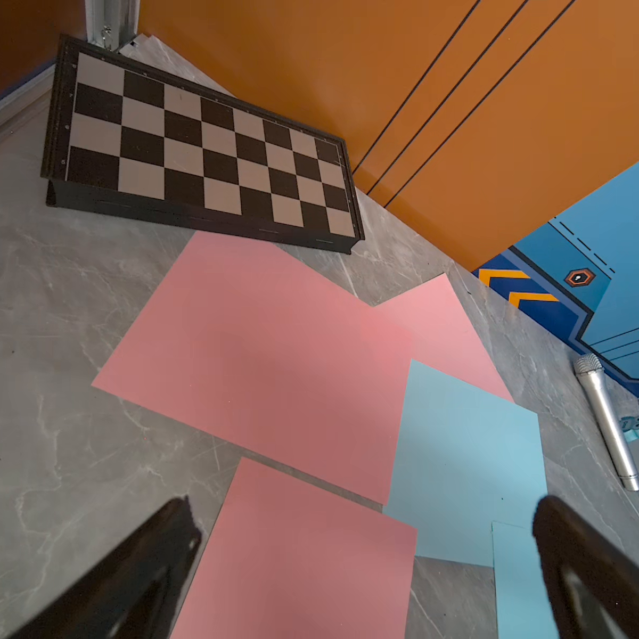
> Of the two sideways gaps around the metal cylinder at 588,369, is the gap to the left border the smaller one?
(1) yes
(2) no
(2) no
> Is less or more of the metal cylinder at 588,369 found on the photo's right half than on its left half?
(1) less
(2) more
(2) more
